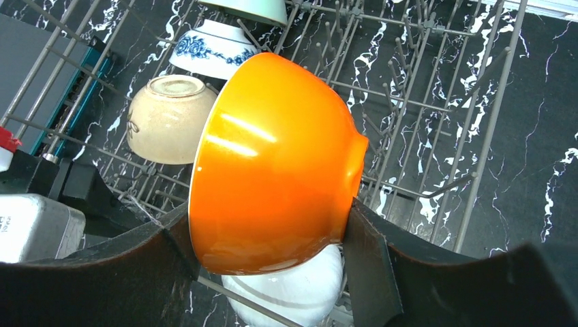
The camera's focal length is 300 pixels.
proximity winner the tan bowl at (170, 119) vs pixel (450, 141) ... tan bowl at (170, 119)
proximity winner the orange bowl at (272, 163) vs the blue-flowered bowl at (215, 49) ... orange bowl
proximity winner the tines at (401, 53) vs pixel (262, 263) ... pixel (262, 263)
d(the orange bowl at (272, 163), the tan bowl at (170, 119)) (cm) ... 22
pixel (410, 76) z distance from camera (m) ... 0.40
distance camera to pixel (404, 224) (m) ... 0.36
